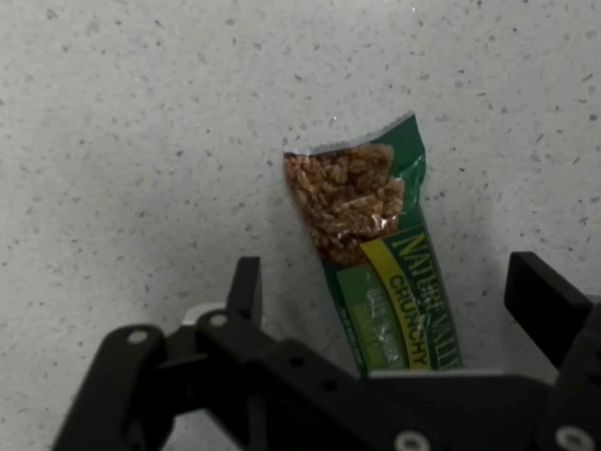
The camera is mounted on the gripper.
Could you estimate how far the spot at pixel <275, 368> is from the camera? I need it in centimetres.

~8.8cm

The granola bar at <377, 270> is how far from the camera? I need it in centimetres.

~15.9cm

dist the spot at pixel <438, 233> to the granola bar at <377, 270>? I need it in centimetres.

~3.7cm

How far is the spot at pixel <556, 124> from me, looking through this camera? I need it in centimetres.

~16.9cm

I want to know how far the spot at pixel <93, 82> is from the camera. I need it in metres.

~0.167m

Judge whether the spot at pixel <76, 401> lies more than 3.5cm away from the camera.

Yes

